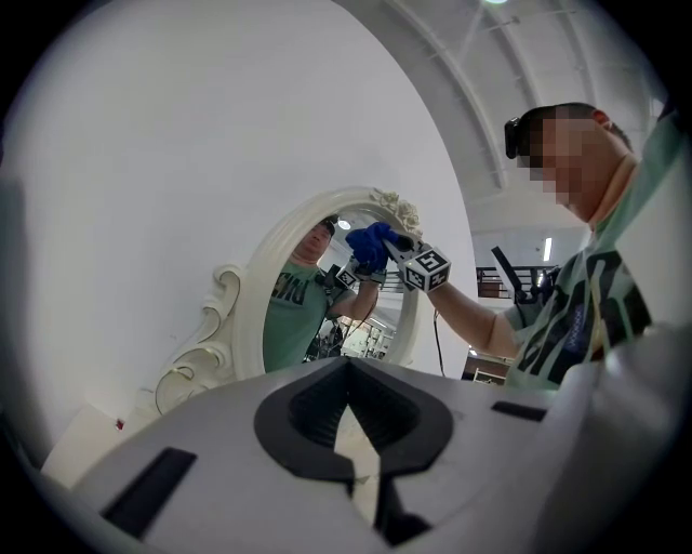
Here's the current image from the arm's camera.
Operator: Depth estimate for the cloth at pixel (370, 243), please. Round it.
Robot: It's about 16 in away.
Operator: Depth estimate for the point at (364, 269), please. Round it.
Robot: It's about 18 in away.
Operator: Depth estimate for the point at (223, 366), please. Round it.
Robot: It's about 8 in away.
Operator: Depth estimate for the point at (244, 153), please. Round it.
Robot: It's about 9 in away.
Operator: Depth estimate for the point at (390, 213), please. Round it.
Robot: It's about 18 in away.
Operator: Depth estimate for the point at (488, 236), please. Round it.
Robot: It's about 152 in away.
